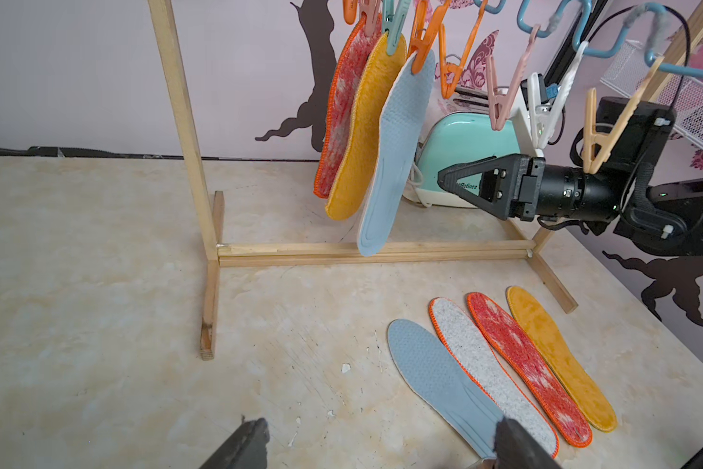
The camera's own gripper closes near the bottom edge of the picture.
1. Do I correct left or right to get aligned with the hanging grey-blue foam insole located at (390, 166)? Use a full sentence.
Horizontally, the hanging grey-blue foam insole located at (390, 166) is offset from the gripper to the right.
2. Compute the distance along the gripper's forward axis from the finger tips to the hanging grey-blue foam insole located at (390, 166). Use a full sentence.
The approach-axis offset between the TCP and the hanging grey-blue foam insole located at (390, 166) is 309 mm.
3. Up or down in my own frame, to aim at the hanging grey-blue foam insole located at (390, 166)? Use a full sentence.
Aiming the end effector at the hanging grey-blue foam insole located at (390, 166) requires, in the camera image, a move up.
